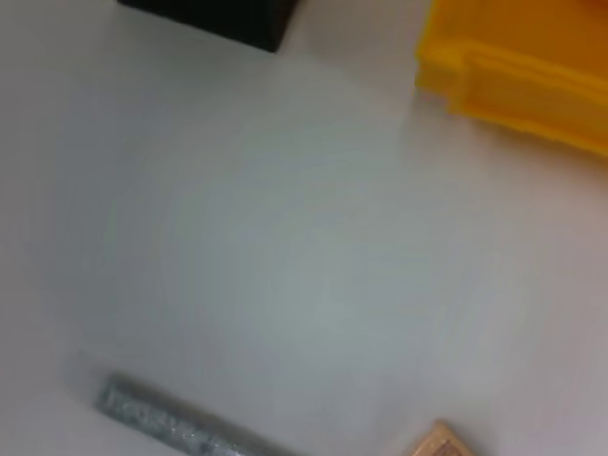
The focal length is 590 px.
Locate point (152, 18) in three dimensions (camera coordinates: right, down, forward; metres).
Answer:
(-0.064, -0.088, 0.251)

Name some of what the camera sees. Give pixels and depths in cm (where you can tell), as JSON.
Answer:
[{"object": "art knife", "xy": [177, 429], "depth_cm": 22.0}, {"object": "yellow bin", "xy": [530, 71], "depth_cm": 17.6}, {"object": "eraser", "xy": [438, 450]}]

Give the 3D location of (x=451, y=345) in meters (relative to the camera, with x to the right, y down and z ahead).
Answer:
(0.055, 0.044, 0.221)

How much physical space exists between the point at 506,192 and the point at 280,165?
0.294 feet

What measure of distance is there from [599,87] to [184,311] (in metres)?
0.161

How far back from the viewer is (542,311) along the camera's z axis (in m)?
0.222

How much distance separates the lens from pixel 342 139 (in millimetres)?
238

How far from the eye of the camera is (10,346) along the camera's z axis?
9.06 inches

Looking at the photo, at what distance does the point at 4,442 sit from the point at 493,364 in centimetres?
18.4

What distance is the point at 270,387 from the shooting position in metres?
0.222

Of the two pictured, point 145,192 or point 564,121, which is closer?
point 564,121

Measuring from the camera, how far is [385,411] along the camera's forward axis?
21.8cm

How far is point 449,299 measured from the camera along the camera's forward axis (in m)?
0.224

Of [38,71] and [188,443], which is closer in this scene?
[188,443]

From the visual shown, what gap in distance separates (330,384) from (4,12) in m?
0.206

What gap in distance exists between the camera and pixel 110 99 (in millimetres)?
246

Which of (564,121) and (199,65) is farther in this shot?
(199,65)

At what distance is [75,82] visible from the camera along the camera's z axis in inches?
9.78
